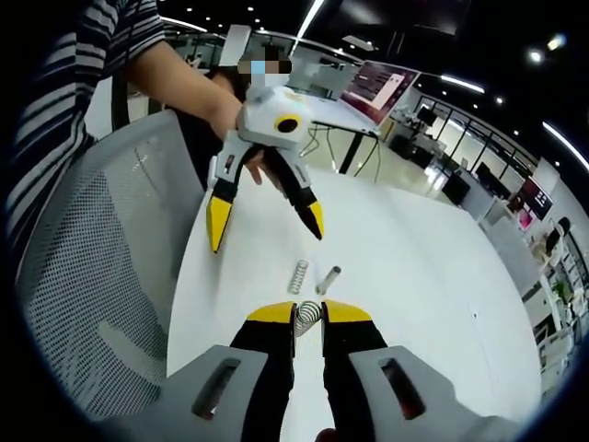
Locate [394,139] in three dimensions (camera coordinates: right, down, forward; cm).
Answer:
(222.6, -191.9, 400.6)

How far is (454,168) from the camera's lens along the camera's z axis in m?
3.591

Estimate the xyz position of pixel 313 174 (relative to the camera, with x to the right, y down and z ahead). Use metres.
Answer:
(0.033, -0.122, 0.514)

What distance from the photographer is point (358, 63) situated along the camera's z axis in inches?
147.33

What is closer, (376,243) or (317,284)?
(317,284)

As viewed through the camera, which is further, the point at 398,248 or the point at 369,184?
the point at 369,184

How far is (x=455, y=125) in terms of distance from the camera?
11.332 ft

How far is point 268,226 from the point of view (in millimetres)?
329

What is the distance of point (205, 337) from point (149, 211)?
0.581 ft

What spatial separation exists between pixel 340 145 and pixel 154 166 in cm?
304.2

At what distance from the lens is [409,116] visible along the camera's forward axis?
373.2 cm

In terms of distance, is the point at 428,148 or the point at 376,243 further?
the point at 428,148

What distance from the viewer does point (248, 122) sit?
0.180 m

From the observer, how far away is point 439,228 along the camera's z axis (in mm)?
523

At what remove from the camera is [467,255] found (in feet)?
1.521

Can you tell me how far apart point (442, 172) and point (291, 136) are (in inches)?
205.95

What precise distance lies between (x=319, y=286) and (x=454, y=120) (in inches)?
227.68
